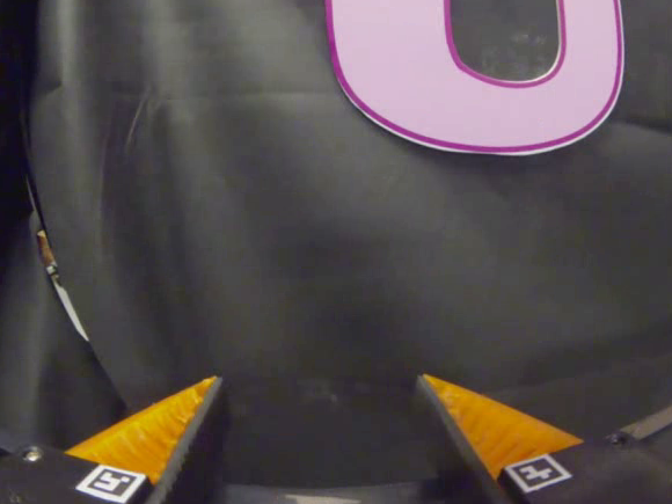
camera to the surface at (296, 28) distance pls
About 24.8 cm.
hey which is further back, the surface at (124, 452) or the surface at (443, 134)
The surface at (443, 134).
I'm trying to tell which is farther from the camera, the surface at (137, 345) or the surface at (606, 159).
The surface at (137, 345).
Depth order question: does the surface at (568, 366) come after the surface at (150, 282) going away from the camera?
Yes.
Q: distance between the surface at (124, 452) and the surface at (137, 345)?
About 27.1 cm.
